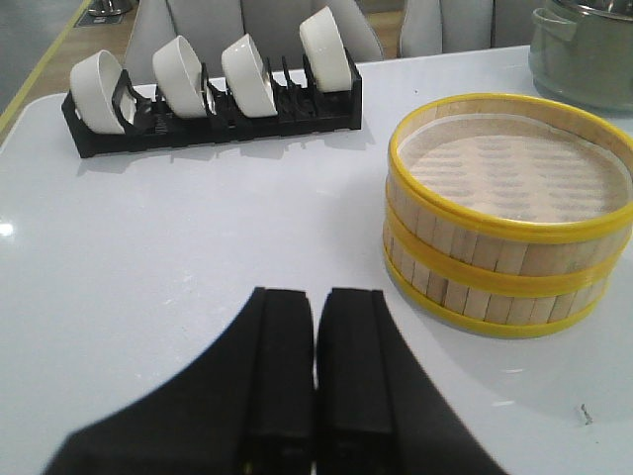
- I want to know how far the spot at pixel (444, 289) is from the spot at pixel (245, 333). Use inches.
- 14.1 in
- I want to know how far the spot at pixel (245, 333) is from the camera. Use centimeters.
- 9.3 cm
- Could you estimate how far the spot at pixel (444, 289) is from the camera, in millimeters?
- 427 mm
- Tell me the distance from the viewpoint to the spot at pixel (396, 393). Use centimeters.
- 8.0 cm
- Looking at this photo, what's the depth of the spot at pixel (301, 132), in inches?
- 28.1 in
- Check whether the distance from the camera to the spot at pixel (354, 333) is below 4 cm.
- No
